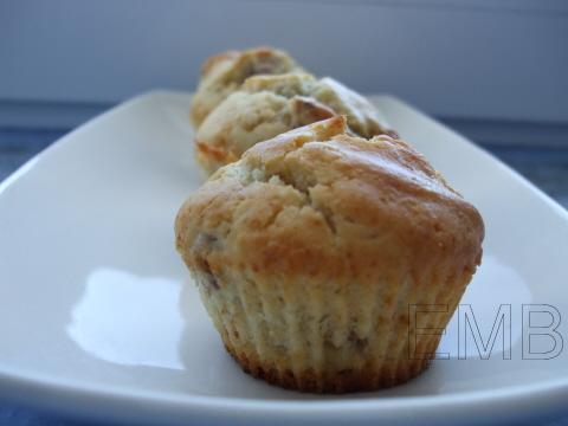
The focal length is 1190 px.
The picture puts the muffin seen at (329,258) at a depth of 0.267 m.
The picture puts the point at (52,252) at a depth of 0.335 m.
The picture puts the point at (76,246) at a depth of 0.349 m.
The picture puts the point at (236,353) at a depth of 0.295 m.
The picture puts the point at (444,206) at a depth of 0.282 m.
